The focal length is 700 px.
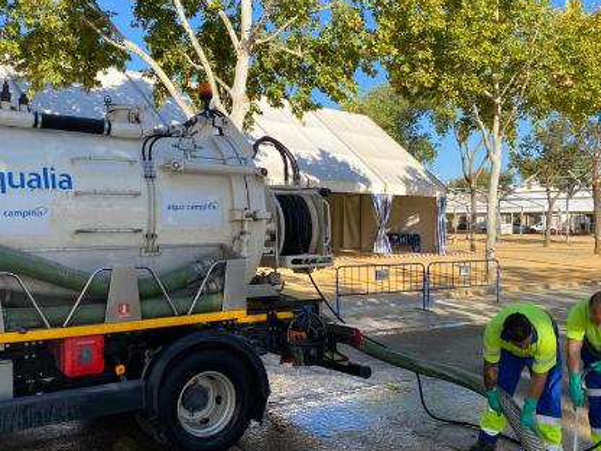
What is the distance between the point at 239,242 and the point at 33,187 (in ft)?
5.89

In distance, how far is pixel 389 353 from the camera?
645 centimetres

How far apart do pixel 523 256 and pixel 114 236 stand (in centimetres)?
2832

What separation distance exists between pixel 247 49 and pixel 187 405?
8.70 meters

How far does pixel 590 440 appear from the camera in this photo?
605cm

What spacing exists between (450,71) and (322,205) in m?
12.4

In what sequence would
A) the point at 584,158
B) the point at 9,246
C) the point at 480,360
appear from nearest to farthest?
the point at 9,246, the point at 480,360, the point at 584,158

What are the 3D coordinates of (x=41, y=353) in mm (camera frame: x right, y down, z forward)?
(-1853, 913, 4967)

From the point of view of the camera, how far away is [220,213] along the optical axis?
5.93m

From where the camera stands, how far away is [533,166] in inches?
1562

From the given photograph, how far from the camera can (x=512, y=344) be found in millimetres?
5401

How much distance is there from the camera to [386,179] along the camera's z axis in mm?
27554

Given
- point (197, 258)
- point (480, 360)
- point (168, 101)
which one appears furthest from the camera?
point (168, 101)

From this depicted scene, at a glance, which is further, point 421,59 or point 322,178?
point 322,178

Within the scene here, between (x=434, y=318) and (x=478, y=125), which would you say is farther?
(x=478, y=125)

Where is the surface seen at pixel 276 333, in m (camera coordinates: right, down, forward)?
(-0.22, 0.97, 6.34)

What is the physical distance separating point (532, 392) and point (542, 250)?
33.2 metres

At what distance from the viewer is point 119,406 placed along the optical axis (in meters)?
5.04

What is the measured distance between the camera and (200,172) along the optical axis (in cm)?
577

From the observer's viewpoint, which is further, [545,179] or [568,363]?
[545,179]

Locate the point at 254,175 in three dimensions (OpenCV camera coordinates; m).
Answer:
(-0.40, -0.44, 6.16)

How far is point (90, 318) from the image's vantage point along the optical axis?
16.5 feet

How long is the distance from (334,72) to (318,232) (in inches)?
297
